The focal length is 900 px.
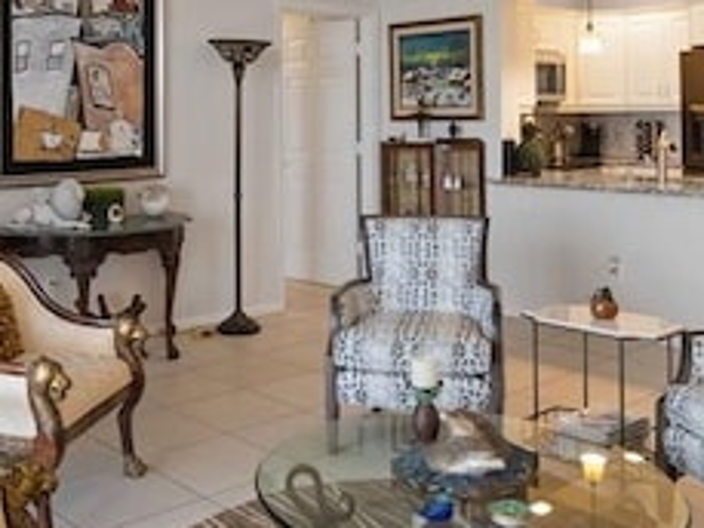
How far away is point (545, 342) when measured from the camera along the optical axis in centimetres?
576

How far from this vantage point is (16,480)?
215 cm

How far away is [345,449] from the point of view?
2.95 metres

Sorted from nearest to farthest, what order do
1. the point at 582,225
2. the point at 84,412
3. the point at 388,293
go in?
the point at 84,412, the point at 388,293, the point at 582,225

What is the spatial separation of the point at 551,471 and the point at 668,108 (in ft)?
20.8

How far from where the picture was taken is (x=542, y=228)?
6159 mm

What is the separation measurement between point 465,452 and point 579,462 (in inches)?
15.9

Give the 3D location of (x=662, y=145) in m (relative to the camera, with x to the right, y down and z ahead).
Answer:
(2.05, -0.83, 6.28)

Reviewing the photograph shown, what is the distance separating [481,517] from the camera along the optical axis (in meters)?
2.48

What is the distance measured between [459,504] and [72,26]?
11.9 ft

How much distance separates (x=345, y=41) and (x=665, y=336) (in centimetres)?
409

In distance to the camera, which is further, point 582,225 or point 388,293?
point 582,225

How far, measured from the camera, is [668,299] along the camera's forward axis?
18.7ft

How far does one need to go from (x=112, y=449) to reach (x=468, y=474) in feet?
5.86

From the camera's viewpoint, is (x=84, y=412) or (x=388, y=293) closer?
(x=84, y=412)

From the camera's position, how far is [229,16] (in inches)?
227

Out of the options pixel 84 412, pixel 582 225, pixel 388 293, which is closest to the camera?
pixel 84 412

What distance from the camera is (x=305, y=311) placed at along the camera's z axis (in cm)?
642

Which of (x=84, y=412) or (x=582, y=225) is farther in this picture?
(x=582, y=225)

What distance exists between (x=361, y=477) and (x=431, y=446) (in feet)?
0.76

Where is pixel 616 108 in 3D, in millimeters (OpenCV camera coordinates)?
(2415, -1484, 8604)

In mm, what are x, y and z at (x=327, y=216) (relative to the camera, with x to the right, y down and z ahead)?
(-225, -407, 7285)

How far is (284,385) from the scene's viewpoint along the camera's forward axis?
4.73 metres
